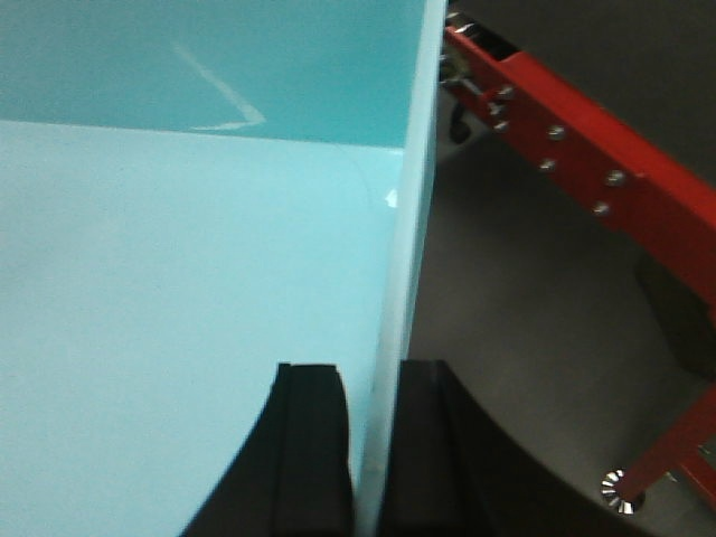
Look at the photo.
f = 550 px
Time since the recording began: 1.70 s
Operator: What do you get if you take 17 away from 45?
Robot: 28
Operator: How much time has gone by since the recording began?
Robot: 1.70 seconds
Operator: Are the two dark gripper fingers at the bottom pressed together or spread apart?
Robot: They are spread slightly apart, with the light blue rim between them.
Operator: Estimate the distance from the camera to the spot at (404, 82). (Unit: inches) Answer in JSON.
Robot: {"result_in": 8.9}
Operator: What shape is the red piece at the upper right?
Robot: A long, straight bar
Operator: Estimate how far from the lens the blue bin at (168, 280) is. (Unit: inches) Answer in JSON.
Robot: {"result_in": 8.3}
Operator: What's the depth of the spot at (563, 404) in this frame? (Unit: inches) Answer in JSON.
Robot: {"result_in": 39.3}
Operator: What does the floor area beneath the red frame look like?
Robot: It is a plain, dark grey surface.
